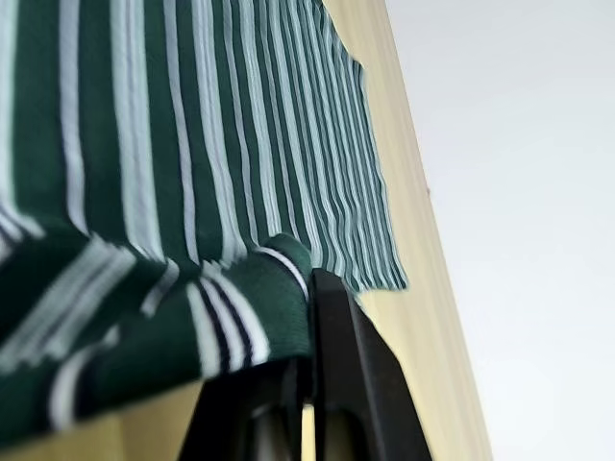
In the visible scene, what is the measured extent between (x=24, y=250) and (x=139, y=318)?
0.035 m

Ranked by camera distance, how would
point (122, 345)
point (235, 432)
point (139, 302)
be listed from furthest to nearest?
point (139, 302), point (122, 345), point (235, 432)

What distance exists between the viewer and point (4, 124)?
8.7 cm

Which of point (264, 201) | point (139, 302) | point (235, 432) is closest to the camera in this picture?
point (235, 432)

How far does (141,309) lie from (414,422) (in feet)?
0.286

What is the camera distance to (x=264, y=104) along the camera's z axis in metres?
0.196

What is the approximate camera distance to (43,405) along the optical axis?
0.073 meters

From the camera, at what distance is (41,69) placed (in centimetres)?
9.8

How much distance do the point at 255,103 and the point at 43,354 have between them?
0.550 ft

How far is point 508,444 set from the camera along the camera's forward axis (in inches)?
25.21

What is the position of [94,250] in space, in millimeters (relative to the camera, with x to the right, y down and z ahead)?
(-66, 1, 90)

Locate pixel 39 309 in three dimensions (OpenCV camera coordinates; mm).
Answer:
(-73, 17, 79)

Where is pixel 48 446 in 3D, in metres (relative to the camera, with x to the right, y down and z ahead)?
(-0.076, 0.058, 0.083)

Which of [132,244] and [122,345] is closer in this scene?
[122,345]

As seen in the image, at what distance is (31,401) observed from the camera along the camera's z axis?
71 mm

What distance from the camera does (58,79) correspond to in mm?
102

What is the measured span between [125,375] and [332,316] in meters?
0.053

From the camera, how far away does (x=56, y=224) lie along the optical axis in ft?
0.279

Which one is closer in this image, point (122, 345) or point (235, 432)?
point (235, 432)

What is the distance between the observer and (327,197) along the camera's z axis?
251 mm

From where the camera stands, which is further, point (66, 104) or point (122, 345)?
point (66, 104)

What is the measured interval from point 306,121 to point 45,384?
0.232 meters

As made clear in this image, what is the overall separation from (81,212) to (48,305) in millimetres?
30
